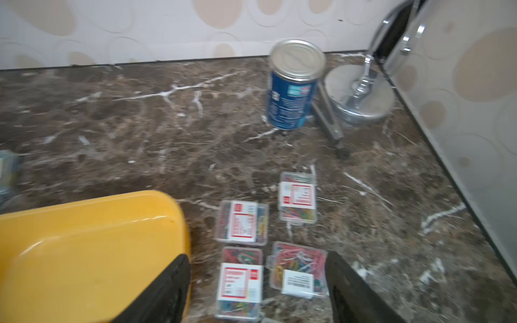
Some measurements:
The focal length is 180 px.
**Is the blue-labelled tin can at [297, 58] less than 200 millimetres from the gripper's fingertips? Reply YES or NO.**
NO

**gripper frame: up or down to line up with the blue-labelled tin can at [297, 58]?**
You'd move up.

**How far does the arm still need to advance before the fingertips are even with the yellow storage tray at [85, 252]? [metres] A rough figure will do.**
Something like 0.10 metres.

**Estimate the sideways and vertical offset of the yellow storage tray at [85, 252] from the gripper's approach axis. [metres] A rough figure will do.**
Move the gripper 0.23 metres left and 0.12 metres down.

